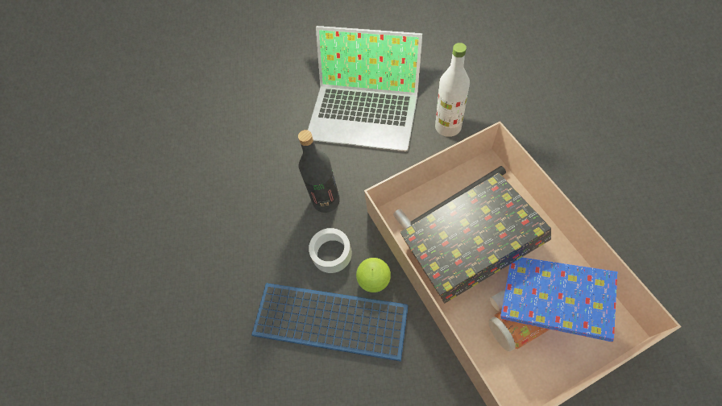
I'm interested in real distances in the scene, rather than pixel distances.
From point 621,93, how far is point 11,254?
5.865ft

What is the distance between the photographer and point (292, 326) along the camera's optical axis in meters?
1.071

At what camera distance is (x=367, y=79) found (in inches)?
53.67

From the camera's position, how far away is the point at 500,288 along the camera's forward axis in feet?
3.561

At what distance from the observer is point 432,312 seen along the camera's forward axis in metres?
1.040

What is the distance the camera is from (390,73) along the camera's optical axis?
133.6 centimetres

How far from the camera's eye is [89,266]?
1207 millimetres

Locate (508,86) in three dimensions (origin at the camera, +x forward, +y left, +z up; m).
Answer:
(1.367, -0.445, 0.353)

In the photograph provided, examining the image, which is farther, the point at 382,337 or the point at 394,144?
the point at 394,144

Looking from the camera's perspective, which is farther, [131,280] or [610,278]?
[131,280]

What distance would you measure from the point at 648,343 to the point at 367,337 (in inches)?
22.92

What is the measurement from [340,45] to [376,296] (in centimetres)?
72.4

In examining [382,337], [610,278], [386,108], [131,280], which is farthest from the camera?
[386,108]

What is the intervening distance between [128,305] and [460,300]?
0.832 meters

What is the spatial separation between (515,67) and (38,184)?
148.7cm

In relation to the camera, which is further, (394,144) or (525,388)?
(394,144)

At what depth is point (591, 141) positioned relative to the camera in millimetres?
1255

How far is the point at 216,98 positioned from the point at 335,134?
427 mm

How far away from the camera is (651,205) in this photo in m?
1.154

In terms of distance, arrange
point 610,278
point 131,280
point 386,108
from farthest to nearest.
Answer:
point 386,108, point 131,280, point 610,278

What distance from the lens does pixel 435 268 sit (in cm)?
101.8

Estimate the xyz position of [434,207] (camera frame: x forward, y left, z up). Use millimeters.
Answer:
(1173, -192, -12)

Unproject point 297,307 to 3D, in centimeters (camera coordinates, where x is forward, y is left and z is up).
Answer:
(109.1, 15.3, -25.2)
